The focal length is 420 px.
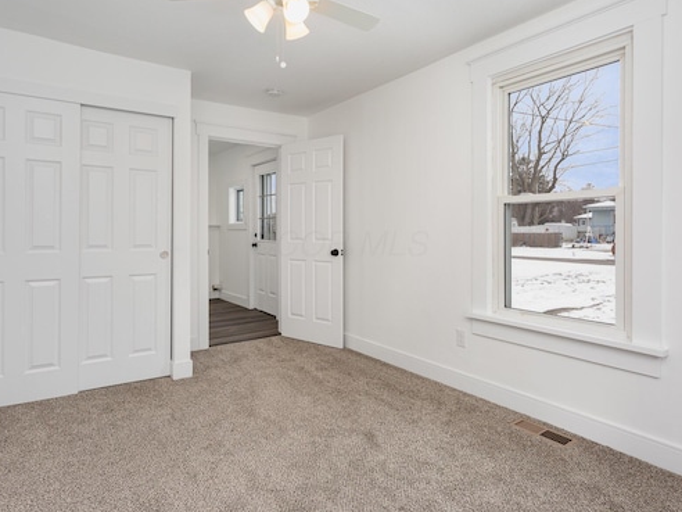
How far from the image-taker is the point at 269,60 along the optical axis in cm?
316

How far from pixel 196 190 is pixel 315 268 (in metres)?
1.44

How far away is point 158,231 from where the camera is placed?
3314 millimetres

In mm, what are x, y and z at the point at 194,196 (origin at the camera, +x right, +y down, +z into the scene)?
(-1476, -606, 4168)

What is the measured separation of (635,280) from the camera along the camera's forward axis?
2183 millimetres

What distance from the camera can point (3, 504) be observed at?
5.89 feet

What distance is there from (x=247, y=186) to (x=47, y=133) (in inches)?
132

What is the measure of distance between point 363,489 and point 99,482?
4.03ft

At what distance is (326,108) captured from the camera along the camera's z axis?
4.45 meters

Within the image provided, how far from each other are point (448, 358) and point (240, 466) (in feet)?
5.77

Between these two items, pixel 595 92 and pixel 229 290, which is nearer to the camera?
pixel 595 92

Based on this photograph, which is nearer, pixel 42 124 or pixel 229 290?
pixel 42 124

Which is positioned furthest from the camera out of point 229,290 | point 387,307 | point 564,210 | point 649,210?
point 229,290

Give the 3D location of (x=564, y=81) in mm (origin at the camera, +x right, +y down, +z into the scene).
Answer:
(1406, -1099, 2576)

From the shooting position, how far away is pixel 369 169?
156 inches

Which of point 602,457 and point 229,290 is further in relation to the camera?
point 229,290

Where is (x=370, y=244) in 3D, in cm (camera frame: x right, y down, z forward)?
(29, -11, 398)

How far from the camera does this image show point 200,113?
4108mm

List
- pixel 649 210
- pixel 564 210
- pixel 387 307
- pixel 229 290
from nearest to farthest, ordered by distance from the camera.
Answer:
pixel 649 210, pixel 564 210, pixel 387 307, pixel 229 290

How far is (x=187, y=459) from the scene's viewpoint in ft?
7.09

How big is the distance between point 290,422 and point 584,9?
2.96 m

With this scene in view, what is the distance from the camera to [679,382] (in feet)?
6.72

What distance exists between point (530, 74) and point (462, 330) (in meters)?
1.82
